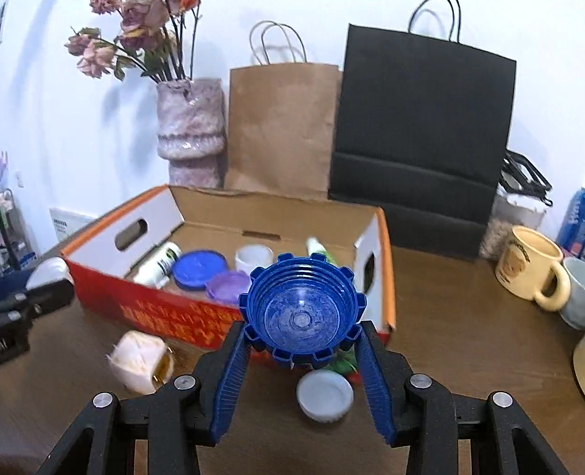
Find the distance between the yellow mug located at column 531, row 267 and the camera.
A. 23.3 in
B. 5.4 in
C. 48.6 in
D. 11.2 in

D

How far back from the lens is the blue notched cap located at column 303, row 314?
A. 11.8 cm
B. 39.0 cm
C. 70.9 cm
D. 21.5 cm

A

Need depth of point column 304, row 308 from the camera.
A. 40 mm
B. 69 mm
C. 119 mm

C

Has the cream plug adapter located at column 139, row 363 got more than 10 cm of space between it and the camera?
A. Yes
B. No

A

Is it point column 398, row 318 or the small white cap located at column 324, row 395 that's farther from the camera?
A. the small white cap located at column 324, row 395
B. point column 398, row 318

B

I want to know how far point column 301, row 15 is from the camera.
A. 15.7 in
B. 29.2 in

A

